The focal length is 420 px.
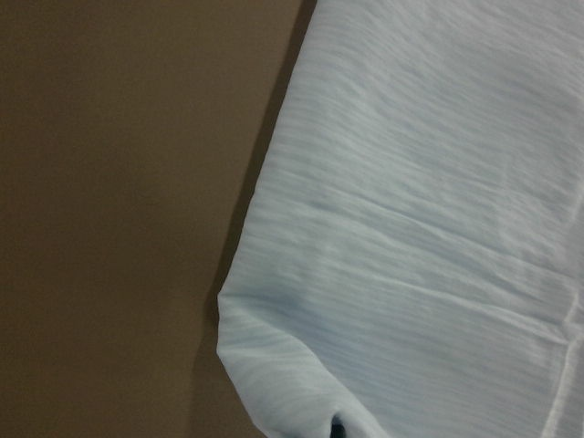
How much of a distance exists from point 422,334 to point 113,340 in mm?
131

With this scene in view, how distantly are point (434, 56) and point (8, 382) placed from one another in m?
0.222

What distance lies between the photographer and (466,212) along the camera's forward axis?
19.8 centimetres

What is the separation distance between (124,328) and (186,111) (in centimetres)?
9.0

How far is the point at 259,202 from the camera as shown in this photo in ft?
0.575

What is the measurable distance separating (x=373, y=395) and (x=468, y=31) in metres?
0.173

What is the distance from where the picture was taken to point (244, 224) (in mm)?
175

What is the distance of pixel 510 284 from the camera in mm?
202

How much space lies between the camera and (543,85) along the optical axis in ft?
0.682

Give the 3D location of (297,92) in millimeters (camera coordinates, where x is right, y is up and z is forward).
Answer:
(2, 55, 180)

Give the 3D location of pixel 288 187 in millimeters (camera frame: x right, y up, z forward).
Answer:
(-2, 14, 178)

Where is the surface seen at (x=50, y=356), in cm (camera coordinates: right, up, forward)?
(-9.2, -5.1, 16.0)

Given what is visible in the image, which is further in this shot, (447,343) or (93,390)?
(447,343)

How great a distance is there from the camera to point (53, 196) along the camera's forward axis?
16.1 centimetres

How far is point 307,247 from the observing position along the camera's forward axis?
0.179 metres

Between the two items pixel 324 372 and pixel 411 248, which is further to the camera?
pixel 411 248

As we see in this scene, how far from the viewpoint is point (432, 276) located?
193 mm

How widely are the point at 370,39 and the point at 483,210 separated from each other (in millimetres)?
94

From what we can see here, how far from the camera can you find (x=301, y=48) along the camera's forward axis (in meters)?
0.182

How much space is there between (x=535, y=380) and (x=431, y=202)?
0.102 m
